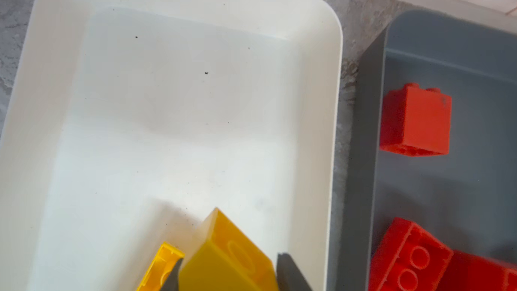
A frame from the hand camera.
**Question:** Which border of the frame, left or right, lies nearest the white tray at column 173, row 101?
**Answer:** Left

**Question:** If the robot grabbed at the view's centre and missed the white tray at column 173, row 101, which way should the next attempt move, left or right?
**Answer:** Left

